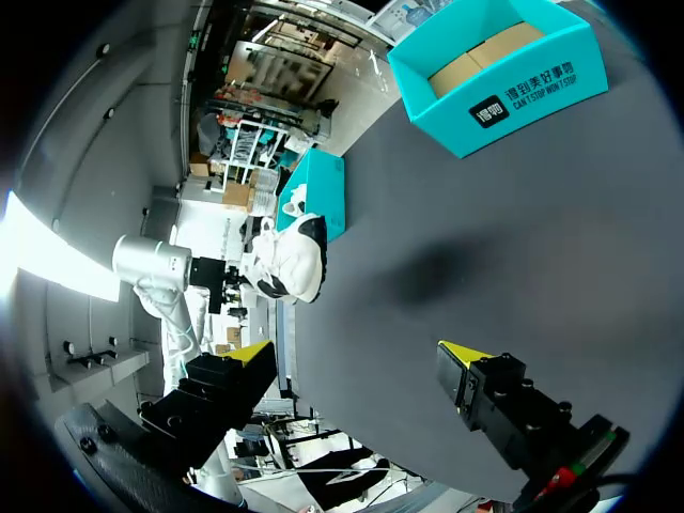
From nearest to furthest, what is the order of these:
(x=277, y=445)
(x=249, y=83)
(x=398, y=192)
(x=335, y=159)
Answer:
(x=398, y=192)
(x=335, y=159)
(x=277, y=445)
(x=249, y=83)

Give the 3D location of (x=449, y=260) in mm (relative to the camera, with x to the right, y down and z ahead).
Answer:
(166, -5, 379)

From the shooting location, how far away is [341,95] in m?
2.923

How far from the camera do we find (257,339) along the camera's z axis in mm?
1978

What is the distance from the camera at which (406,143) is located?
1.629 feet

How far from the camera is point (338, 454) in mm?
1202

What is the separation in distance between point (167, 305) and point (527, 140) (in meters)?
0.774

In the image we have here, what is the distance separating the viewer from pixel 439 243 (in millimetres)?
400

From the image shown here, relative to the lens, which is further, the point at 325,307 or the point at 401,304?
the point at 325,307

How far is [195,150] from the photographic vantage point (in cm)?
347.1

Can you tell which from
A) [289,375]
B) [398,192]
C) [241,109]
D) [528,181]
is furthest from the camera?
[241,109]

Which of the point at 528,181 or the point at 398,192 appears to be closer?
the point at 528,181

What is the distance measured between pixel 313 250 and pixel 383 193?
1.148ft

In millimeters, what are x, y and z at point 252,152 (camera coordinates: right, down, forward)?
(-1825, -1945, 3294)

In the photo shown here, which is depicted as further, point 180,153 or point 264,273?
point 180,153

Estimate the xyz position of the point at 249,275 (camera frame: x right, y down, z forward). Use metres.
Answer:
(-0.197, 0.022, 0.380)

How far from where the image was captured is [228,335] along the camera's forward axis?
3910mm

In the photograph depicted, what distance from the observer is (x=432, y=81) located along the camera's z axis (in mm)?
413

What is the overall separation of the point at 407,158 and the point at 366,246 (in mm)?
254

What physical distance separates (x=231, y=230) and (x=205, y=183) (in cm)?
143.9

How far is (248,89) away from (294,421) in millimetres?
4589

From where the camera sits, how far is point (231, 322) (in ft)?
13.096

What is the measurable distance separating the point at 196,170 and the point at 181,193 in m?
0.672
